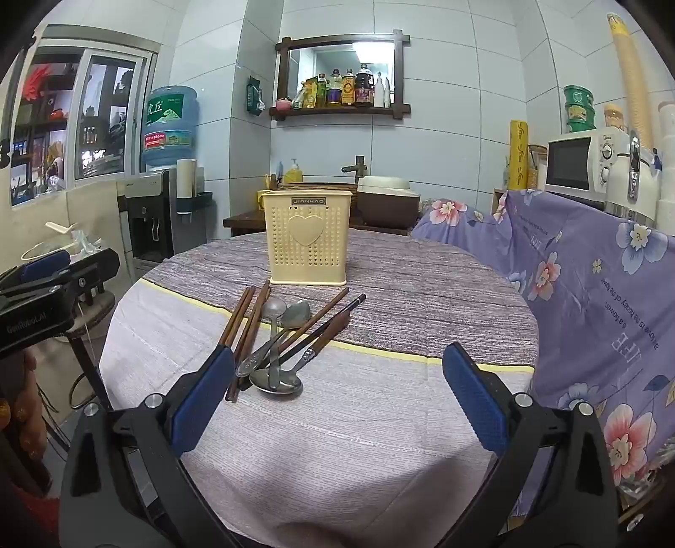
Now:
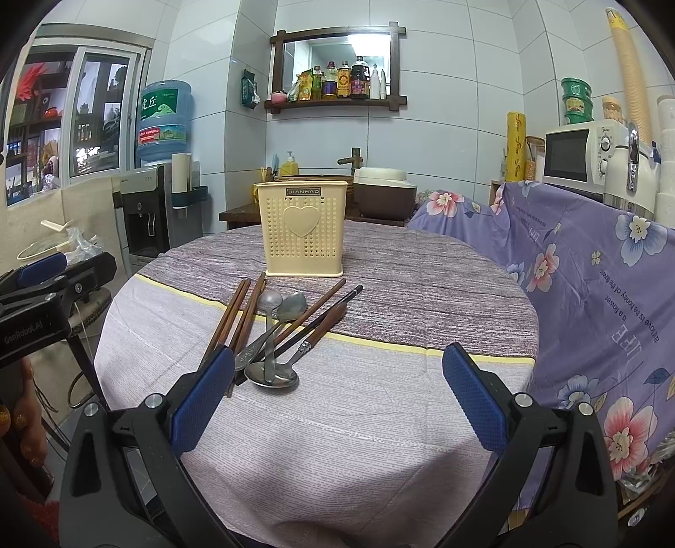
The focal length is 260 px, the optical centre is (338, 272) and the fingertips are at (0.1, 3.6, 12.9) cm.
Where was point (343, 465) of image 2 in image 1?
[345, 469]
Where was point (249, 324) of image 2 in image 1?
[254, 331]
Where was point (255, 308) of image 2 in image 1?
[260, 316]
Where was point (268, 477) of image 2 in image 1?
[272, 480]
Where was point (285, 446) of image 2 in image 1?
[288, 450]
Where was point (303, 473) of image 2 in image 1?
[305, 476]
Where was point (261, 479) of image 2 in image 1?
[264, 482]
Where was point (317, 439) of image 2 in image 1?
[319, 444]
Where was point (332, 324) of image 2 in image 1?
[335, 333]
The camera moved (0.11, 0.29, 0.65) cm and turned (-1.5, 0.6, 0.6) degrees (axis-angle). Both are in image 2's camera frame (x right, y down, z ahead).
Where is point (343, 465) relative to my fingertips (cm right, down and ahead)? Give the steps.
Match in image 1: (345, 469)
Lens distortion: too large to triangulate
Depth by eye ≈ 14.2 cm
Right of the camera ≈ 0.4 cm
Down from the camera ≈ 13.3 cm
From the fingertips = (right, down, depth) - fingertips = (0.4, 13.3, 14.2) - (0.1, 3.6, 12.9) = (0.3, 9.7, 1.3) cm
Between the fingers? no
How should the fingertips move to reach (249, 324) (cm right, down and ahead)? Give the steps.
Match in image 1: (254, 331)
Lens distortion: small
With the camera's turn undone = (254, 331) rotated by (1.5, -0.6, -0.6) degrees = (252, 325)
Parallax in x = 252 - 249 = 3 px, too small to triangulate
Depth by eye ≈ 28.8 cm
Right of the camera ≈ -10.4 cm
Down from the camera ≈ 6.2 cm
From the fingertips = (right, down, depth) - fingertips = (-10.4, 6.2, 28.8) - (0.1, 3.6, 12.9) = (-10.5, 2.6, 15.9) cm
Between the fingers? no
